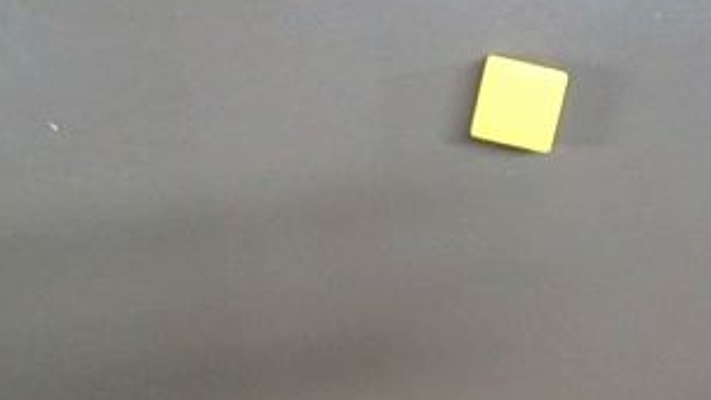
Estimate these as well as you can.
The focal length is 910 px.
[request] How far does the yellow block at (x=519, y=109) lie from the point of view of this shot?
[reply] About 57 cm.
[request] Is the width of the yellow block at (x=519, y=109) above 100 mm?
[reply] nope
